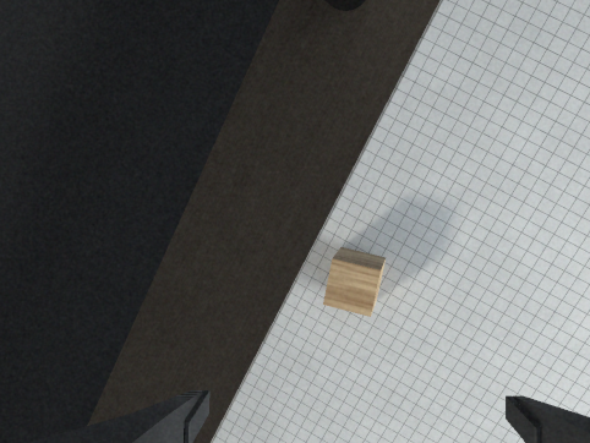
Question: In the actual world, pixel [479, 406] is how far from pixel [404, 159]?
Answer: 17.6 cm

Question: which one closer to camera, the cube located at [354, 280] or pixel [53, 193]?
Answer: the cube located at [354, 280]

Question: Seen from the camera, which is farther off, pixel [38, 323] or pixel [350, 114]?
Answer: pixel [350, 114]

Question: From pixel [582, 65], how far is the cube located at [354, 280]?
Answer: 19.0 cm

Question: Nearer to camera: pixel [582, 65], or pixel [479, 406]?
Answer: pixel [582, 65]

